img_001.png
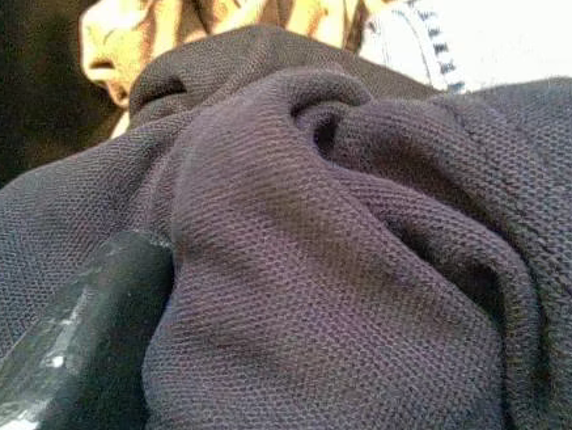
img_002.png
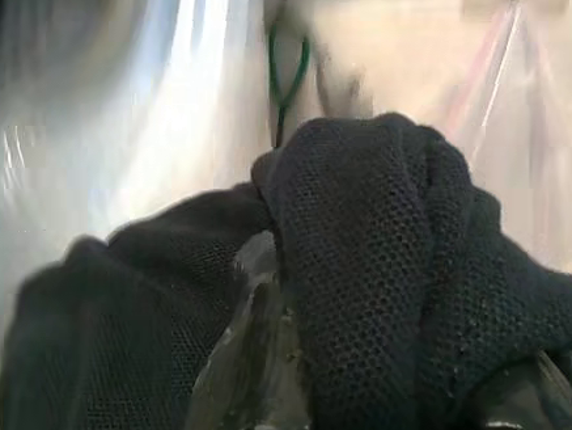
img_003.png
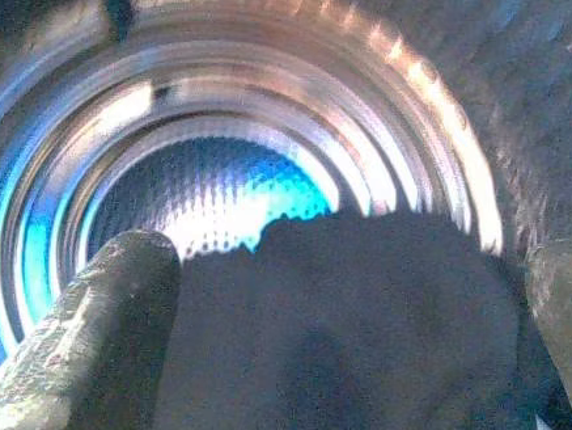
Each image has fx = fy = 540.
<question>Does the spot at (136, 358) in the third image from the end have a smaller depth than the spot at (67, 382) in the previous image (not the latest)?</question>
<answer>yes</answer>
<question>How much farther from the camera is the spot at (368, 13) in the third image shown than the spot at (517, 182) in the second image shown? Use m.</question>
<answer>0.119</answer>
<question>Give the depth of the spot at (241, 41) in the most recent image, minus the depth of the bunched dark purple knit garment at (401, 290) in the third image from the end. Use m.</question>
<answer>0.494</answer>
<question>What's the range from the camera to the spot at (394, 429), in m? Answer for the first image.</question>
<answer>0.061</answer>
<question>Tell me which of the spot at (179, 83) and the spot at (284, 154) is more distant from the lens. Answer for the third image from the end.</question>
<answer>spot at (179, 83)</answer>
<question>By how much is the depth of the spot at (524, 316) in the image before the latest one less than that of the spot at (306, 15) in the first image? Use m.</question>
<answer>0.110</answer>
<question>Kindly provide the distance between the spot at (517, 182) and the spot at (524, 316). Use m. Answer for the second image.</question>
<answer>0.363</answer>
